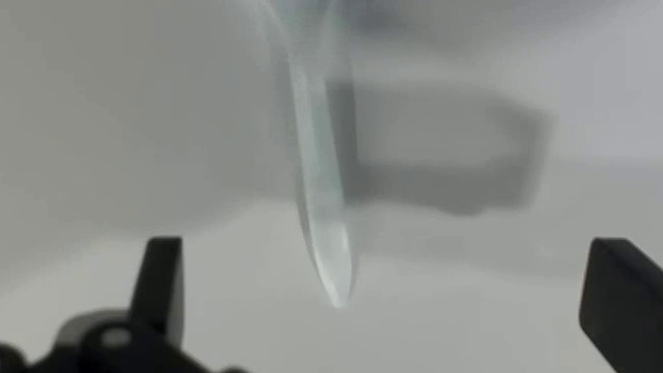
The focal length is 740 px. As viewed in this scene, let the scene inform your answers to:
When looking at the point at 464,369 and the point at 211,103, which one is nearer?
the point at 211,103

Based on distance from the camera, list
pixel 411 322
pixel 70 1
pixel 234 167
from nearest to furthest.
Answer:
pixel 70 1, pixel 234 167, pixel 411 322

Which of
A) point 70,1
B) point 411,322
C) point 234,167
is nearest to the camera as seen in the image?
point 70,1

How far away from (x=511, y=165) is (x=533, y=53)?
0.033m

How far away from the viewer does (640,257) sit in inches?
6.04

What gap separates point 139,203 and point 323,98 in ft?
0.218

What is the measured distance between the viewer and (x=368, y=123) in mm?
210

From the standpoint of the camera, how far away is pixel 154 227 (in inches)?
9.02

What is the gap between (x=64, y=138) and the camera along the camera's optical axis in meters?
0.213

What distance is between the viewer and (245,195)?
22.3cm

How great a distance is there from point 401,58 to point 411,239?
0.193 ft

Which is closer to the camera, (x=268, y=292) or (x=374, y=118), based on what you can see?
(x=374, y=118)

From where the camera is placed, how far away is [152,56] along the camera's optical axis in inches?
7.87

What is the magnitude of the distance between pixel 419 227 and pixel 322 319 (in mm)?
47

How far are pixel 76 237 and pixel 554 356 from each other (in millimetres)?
160

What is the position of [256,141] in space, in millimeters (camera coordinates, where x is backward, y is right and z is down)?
(-213, -22, -13)

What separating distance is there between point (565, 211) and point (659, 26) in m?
0.057

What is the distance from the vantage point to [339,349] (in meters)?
0.254

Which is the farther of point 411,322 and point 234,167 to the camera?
point 411,322

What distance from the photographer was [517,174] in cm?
21.9

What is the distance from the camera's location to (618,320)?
154 mm

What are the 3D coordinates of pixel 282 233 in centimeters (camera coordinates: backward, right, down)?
(-23.0, -1.5, 1.5)

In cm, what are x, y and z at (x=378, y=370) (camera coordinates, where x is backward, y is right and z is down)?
(-25.9, 1.6, 6.3)
